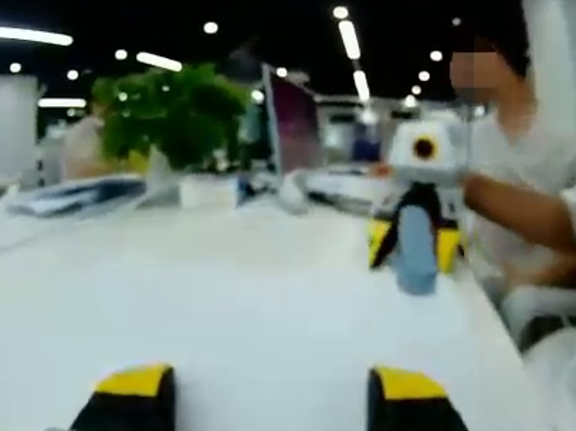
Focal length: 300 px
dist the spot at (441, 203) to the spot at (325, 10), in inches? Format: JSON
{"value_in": 165.4}
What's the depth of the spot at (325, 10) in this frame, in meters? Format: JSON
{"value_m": 3.405}
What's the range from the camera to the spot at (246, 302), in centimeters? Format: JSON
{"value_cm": 19.5}
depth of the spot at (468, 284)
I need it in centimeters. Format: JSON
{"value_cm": 21.8}
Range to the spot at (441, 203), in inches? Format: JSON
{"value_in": 10.5}
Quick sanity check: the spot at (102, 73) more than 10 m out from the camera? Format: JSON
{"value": false}
